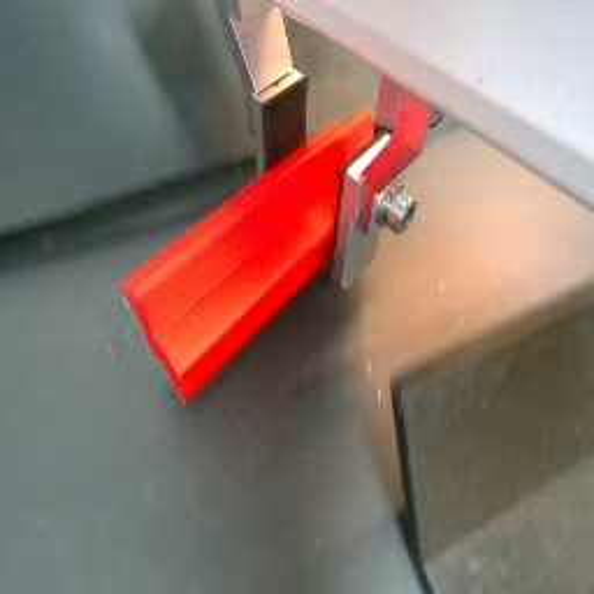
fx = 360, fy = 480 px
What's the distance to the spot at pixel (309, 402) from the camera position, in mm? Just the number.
130
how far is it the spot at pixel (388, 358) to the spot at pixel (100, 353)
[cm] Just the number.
11.0
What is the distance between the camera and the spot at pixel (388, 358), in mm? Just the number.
139
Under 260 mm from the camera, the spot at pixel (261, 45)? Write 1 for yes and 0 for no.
1
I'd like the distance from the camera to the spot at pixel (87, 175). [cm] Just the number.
16.4
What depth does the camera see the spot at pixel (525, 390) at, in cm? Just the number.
10.3
